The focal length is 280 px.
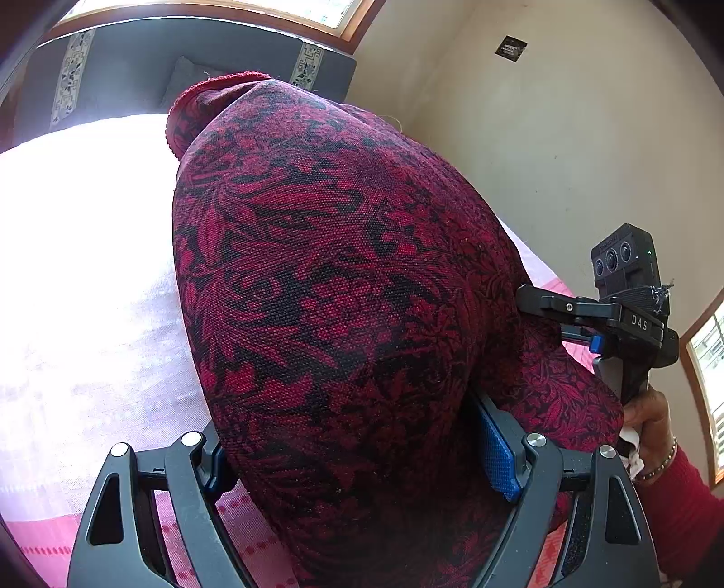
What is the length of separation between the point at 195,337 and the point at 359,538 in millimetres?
75

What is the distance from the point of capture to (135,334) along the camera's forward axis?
10.6 centimetres

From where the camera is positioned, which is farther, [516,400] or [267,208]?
[516,400]

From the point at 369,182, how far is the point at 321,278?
0.037 metres

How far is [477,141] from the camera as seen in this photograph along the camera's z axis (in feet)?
4.468

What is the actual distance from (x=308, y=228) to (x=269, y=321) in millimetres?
26

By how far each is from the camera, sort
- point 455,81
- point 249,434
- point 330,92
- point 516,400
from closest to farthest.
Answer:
point 249,434 → point 516,400 → point 330,92 → point 455,81

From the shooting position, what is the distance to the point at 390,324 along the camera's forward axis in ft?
0.227

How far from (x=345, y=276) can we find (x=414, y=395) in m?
0.036

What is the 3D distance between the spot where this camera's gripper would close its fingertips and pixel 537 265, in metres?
0.558

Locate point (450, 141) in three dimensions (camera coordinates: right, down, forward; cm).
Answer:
(55.6, -104.2, 148.6)

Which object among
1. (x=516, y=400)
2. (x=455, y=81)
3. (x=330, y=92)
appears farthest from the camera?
(x=455, y=81)

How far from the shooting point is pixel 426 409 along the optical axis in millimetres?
74

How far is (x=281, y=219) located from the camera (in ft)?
0.228

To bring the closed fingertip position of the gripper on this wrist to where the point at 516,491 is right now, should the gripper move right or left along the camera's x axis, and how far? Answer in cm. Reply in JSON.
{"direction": "right", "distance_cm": 4.1}

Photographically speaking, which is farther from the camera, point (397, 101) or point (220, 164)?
point (397, 101)

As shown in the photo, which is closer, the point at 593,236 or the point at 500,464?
the point at 500,464

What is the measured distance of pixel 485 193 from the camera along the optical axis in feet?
4.703

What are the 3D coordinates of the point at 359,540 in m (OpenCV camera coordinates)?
(-0.001, 0.070, 0.062)

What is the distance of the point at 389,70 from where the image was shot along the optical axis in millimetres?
1215

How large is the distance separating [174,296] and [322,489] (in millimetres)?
129

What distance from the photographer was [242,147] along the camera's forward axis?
0.257ft

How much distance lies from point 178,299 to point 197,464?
0.102 meters

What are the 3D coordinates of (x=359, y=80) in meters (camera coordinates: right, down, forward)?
(-0.022, -1.266, 1.185)

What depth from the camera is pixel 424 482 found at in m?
0.076

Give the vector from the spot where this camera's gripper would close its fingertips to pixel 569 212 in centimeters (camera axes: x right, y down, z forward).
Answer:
(108.5, -52.3, 97.2)

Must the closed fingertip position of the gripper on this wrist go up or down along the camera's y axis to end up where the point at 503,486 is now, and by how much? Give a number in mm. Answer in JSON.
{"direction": "down", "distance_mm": 18}
